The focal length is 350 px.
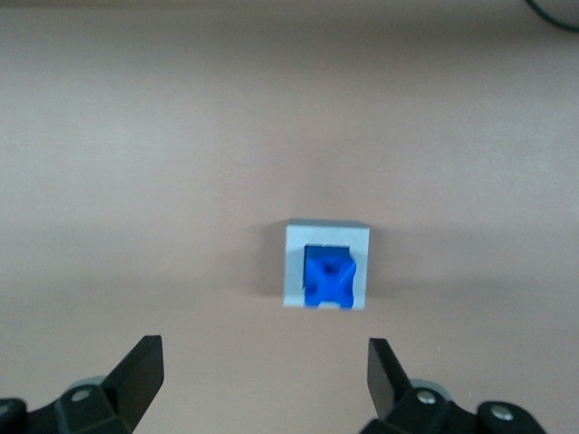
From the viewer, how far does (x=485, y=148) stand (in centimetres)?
44.7

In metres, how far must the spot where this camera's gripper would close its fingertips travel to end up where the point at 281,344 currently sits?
0.345

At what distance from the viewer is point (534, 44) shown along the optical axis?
434 millimetres

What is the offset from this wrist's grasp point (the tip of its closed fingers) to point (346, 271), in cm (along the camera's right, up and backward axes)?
(6.3, -0.1, -19.8)

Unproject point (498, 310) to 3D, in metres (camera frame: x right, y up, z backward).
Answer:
(0.276, -0.126, -0.466)

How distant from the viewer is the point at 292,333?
476mm

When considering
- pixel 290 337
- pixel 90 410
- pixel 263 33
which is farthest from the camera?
pixel 290 337

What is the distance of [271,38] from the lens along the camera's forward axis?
440mm

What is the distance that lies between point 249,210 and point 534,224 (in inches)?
14.80

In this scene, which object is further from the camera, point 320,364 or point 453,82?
point 320,364

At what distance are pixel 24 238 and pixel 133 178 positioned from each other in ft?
0.572

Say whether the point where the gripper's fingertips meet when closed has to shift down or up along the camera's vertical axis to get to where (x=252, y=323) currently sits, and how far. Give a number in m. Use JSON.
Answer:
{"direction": "down", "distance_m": 0.091}

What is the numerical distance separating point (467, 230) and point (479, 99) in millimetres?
168

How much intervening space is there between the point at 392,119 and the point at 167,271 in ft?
1.177

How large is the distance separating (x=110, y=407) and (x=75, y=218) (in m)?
0.447

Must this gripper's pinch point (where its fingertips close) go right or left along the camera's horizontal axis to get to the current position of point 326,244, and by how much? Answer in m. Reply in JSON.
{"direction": "right", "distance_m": 0.046}

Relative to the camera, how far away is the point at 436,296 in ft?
1.530

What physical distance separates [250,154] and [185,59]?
0.480ft

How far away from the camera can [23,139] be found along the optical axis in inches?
18.07

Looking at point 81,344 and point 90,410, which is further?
point 81,344

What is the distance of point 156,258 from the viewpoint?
470 mm

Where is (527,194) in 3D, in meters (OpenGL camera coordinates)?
(0.306, 0.030, -0.451)

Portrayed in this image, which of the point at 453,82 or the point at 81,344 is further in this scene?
the point at 81,344

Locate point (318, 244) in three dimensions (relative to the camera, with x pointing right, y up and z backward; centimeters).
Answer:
(2.8, -3.0, -38.5)

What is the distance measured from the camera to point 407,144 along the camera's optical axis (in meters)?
0.449

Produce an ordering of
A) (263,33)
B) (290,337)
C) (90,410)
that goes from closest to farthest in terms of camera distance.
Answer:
(90,410) → (263,33) → (290,337)

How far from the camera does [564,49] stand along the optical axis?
0.434 meters
